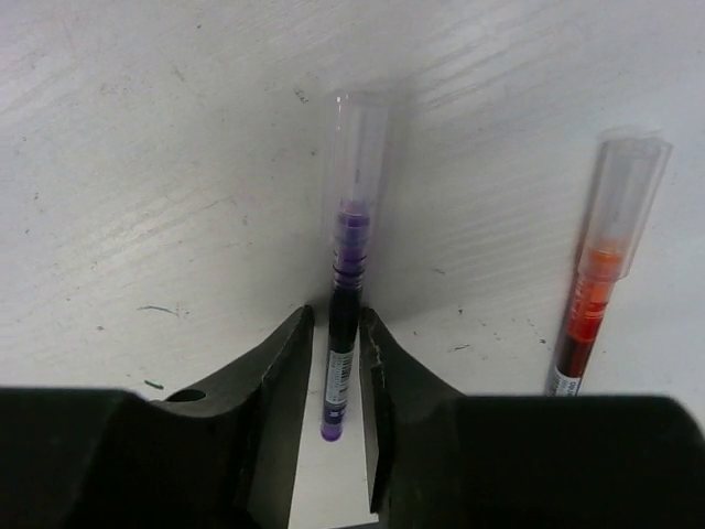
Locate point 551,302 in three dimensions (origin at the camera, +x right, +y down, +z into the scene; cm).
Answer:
(6.6, 1.0, 14.3)

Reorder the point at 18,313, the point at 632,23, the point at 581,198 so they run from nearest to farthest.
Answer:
the point at 632,23 < the point at 581,198 < the point at 18,313

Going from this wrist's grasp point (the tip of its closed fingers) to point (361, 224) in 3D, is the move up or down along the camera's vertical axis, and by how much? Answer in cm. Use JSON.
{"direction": "up", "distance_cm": 3.0}

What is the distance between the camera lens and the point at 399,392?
79mm

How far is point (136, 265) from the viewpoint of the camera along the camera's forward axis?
0.137 metres

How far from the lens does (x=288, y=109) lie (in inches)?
4.18

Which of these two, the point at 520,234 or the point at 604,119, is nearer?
the point at 604,119

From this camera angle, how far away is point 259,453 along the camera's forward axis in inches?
3.06

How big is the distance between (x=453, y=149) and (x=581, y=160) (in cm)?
3.4

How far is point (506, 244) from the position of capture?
129 millimetres

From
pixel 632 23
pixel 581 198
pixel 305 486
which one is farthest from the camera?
pixel 305 486

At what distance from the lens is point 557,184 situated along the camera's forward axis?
117 mm

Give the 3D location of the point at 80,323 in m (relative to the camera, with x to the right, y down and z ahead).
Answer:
(-0.098, 0.019, 0.154)

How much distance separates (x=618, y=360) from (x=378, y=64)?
13.8 centimetres

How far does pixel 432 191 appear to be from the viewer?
11.9 cm

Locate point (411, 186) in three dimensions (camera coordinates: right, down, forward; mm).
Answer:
(16, -23, 118)

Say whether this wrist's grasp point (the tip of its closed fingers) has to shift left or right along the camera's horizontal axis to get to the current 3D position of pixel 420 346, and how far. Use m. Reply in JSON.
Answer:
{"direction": "right", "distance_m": 0.031}

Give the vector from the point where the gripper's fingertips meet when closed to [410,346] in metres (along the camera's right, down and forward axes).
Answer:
(0.027, 0.011, 0.008)

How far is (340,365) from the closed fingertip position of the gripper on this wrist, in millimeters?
17

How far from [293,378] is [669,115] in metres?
0.117

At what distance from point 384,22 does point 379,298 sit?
0.080 m

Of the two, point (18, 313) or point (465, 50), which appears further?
point (18, 313)

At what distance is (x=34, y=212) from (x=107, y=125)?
1.59 inches

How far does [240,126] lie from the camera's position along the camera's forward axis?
0.358ft

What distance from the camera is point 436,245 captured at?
13.0 cm

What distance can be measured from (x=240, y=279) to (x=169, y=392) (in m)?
0.074
